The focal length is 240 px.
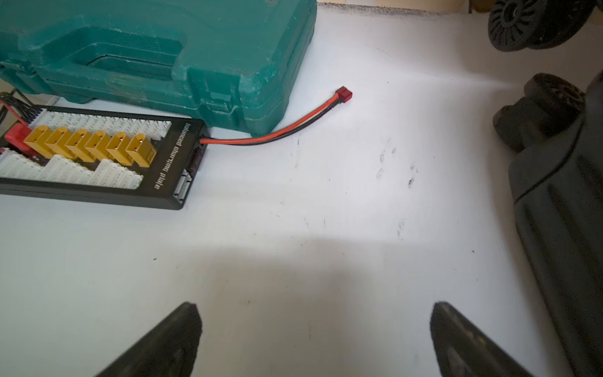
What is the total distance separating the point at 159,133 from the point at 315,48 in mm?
186

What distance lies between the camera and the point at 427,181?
17.9cm

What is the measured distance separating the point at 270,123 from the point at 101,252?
13.5 cm

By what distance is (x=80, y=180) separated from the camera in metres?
0.17

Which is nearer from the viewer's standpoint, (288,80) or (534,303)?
(534,303)

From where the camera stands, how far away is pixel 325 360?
12.8cm

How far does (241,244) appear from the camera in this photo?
159 millimetres

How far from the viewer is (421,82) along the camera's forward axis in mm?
238

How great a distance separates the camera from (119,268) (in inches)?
6.04

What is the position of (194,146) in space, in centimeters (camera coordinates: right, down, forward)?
(-7.8, -3.0, 18.0)

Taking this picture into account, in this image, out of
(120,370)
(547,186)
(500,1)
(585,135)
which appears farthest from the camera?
(500,1)

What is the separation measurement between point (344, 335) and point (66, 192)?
19.4cm

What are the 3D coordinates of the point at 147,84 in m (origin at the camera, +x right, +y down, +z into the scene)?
(-0.112, -0.072, 0.179)

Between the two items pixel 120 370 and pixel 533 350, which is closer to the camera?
pixel 120 370

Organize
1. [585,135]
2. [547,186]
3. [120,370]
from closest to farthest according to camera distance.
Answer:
[120,370], [585,135], [547,186]

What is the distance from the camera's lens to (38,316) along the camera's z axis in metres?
0.14

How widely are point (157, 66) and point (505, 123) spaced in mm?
296

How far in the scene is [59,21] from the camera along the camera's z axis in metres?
0.19

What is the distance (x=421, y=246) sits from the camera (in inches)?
6.12

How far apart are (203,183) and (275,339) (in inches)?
4.35

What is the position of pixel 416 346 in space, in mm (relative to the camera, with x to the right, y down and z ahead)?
(63, 81, 129)

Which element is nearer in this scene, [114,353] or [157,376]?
[157,376]

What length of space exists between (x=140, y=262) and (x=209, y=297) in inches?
1.96
